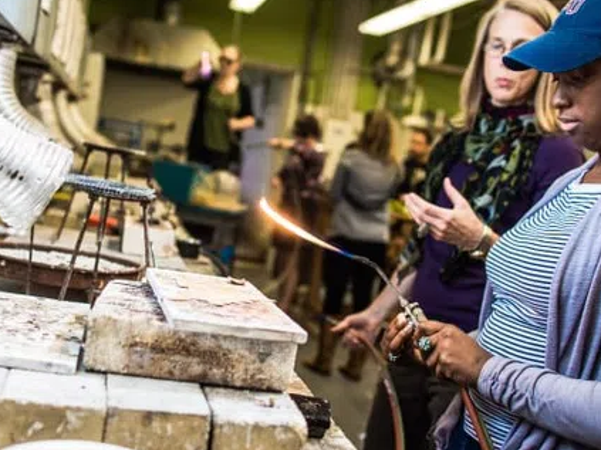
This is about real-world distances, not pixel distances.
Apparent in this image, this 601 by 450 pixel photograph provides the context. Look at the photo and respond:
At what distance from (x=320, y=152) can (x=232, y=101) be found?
1206 millimetres

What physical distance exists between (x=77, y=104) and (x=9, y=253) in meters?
4.57

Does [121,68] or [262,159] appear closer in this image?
[121,68]

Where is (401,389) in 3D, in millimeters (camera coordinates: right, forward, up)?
(278, 1898, -458)

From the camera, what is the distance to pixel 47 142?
1241 mm

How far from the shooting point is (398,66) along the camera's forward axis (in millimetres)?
8382

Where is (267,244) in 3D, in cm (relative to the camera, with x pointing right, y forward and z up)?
(-43, 875, -26)

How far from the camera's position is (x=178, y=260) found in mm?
2487

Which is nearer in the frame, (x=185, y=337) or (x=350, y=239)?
(x=185, y=337)

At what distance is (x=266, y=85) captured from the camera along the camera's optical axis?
32.3 ft

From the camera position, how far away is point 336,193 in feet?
15.7

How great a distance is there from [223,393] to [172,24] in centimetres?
655

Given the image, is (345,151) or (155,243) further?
(345,151)

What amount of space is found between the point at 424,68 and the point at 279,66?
2.05 m

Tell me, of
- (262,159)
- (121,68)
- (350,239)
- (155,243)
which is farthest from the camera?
(262,159)

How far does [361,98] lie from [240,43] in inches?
69.2

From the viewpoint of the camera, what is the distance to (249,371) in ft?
3.34

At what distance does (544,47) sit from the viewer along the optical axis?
1.13m

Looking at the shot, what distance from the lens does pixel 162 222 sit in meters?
2.98

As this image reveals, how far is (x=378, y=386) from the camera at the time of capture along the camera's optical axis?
212 centimetres

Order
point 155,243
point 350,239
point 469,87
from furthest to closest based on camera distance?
point 350,239
point 155,243
point 469,87

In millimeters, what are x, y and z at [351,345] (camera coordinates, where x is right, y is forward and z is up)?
(133, 1801, -320)

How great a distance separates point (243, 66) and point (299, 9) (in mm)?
1036
